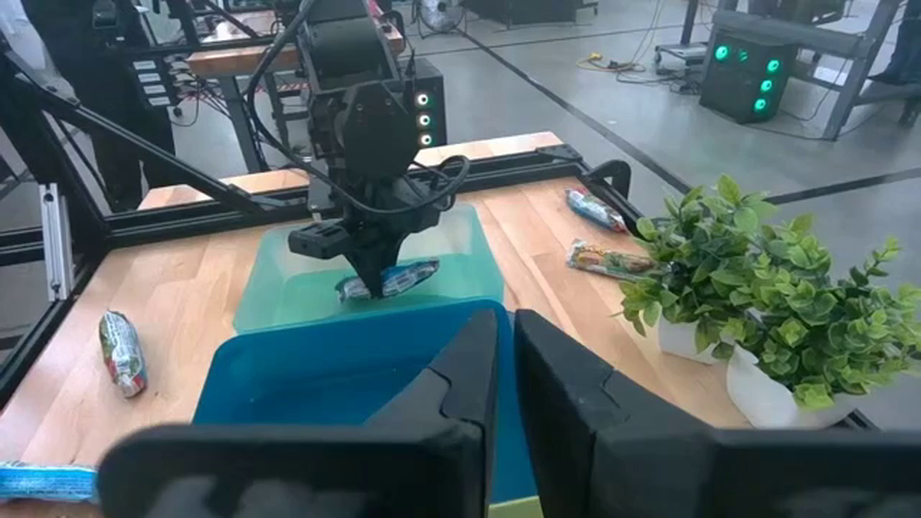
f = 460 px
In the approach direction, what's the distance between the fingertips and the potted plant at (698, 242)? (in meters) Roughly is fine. About 0.28 m.
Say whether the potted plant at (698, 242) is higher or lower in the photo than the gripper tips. Higher.
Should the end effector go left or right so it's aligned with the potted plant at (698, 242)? Right.
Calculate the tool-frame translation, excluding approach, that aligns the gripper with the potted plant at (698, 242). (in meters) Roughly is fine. Right by 0.19 m / down by 0.07 m.
